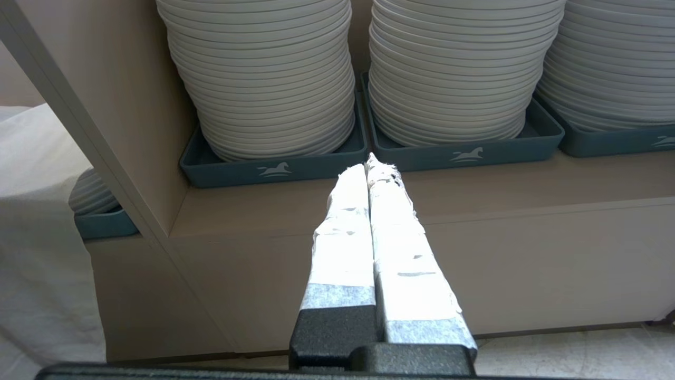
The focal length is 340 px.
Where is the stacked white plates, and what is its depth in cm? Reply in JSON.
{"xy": [275, 79], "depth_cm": 37.8}
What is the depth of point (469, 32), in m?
0.346
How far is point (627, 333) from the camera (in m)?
0.560
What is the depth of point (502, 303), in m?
0.507
